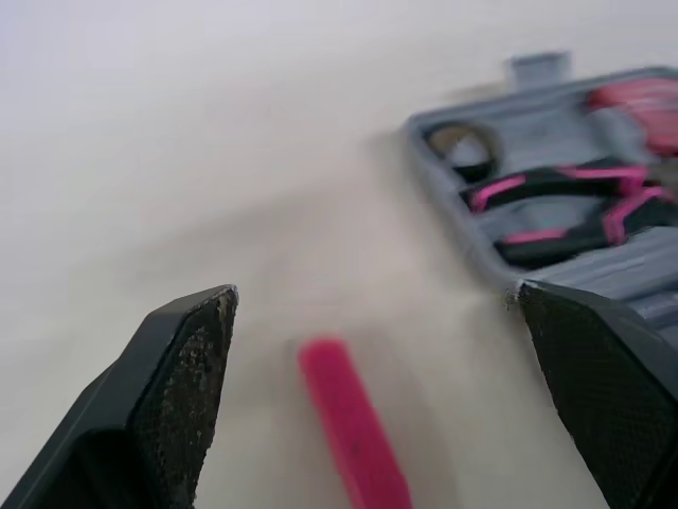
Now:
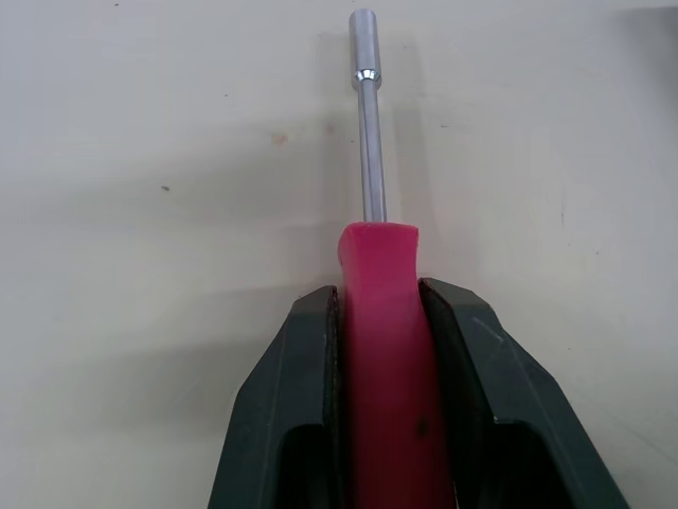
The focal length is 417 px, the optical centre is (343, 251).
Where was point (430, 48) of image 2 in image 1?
[238, 184]
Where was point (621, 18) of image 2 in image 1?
[363, 139]
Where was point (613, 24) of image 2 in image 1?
[358, 145]
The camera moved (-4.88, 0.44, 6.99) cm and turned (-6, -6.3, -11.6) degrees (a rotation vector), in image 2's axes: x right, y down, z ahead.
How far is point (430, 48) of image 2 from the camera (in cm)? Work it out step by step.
Match in image 1: (238, 184)
Lens distortion: small
Corrected for the turn = (238, 184) rotated by (6, 6.3, 11.6) degrees = (303, 125)
Shift in x = 303 − 430 = -127 px
Pixels from centre = 303 − 343 = -40 px
Depth = (focal length × move right − pixels from centre × move ahead) / shift = (417 × (-4.88) − (-40) × 6.99) / (-127) = (-2034.96 − (-279.6)) / (-127) = -1755.36 / (-127) = 13.8 cm
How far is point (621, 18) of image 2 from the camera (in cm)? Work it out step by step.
Match in image 1: (363, 139)
Lens distortion: small
Corrected for the turn = (363, 139) rotated by (6, 6.3, 11.6) degrees = (439, 100)
Shift in x = 439 − 621 = -182 px
Pixels from centre = 439 − 343 = 96 px
Depth = (focal length × move right − pixels from centre × move ahead) / shift = (417 × (-4.88) − 96 × 6.99) / (-182) = (-2034.96 − 671.04) / (-182) = -2706 / (-182) = 14.9 cm
